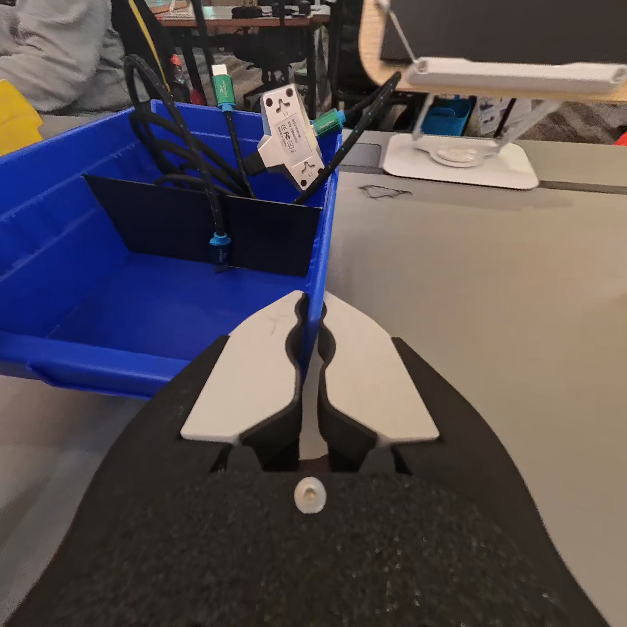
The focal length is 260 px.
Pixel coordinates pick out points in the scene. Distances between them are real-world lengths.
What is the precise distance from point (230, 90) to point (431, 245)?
26.7 cm

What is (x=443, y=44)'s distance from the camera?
0.286m

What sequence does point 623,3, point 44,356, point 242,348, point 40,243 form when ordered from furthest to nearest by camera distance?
point 623,3
point 40,243
point 44,356
point 242,348

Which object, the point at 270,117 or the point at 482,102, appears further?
the point at 482,102

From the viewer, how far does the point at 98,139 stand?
0.732 feet

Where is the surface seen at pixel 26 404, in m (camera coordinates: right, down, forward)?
(-0.226, 0.072, 0.207)

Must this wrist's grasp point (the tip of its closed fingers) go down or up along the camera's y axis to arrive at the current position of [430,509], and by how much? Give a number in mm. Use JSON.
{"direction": "down", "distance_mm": 45}

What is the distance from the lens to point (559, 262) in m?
0.292

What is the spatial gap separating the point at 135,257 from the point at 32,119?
22.68 inches

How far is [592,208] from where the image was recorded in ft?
1.159

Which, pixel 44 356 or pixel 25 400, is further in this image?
pixel 25 400

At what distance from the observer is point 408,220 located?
1.131 ft

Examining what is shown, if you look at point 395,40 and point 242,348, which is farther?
point 395,40

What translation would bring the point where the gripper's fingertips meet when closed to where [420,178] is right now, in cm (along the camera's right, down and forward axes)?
(16.8, -20.1, 26.8)

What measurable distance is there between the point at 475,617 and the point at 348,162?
0.510 m

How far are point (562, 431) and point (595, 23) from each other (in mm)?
387

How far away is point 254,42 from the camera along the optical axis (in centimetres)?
187.6

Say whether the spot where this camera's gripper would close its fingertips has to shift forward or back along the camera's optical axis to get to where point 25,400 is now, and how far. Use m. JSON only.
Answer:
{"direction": "forward", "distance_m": 0.066}

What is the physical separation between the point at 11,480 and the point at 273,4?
246.7 centimetres

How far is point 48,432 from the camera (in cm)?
19.4

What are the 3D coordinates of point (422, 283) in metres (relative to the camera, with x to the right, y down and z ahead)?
(0.115, -0.031, 0.277)

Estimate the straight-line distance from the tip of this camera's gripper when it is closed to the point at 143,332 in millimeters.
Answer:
154

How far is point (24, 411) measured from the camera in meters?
0.204

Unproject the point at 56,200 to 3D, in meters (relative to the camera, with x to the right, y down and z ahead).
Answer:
(-0.190, -0.084, 0.195)

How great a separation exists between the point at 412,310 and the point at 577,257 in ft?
0.699

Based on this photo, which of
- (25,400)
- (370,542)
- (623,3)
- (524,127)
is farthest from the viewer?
(524,127)

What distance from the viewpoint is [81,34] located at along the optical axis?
0.685 metres
